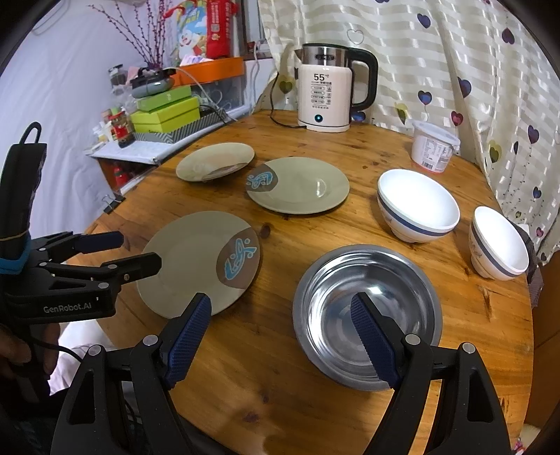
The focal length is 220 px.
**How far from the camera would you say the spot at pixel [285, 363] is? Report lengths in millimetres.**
160

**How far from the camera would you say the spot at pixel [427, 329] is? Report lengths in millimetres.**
139

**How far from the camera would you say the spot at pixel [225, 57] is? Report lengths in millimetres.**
563

